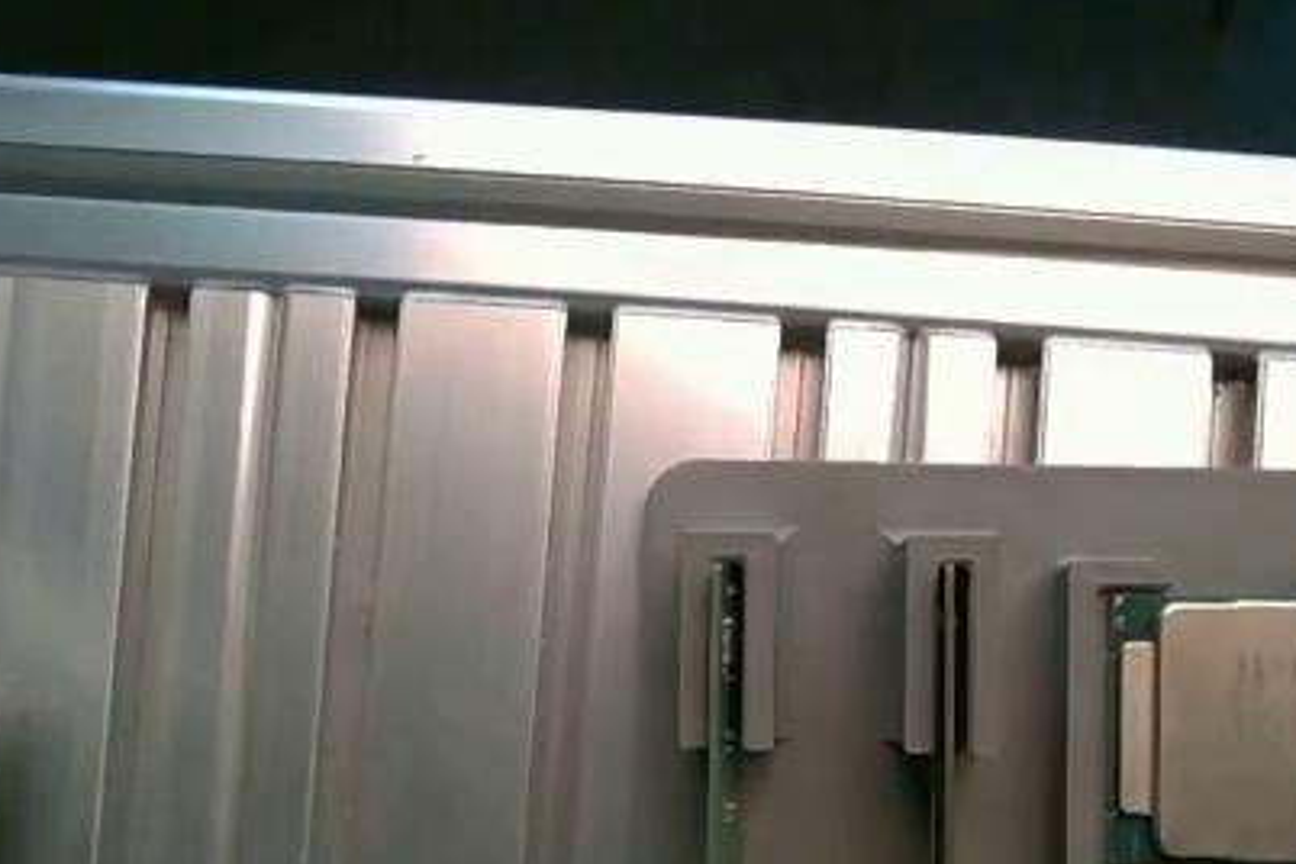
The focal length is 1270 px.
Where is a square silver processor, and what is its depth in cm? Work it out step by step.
Pixel: (1271, 685)
Endpoints: (1268, 862), (1273, 604)
Size in the image = √((1273 - 1268)² + (862 - 604)²) = 258 px
Real size ≈ 4.3 cm
Depth = focal length × real size / size in the image = 1270 × 4.3 / 258 = 21.2 cm
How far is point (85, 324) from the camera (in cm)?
23.8
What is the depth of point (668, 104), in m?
1.10
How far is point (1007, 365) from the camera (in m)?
0.24
